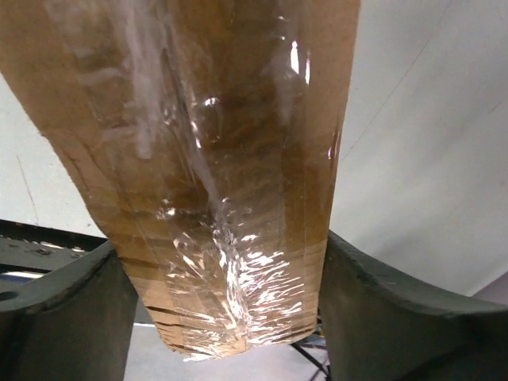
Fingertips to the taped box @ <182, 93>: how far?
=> roughly 0.092 metres
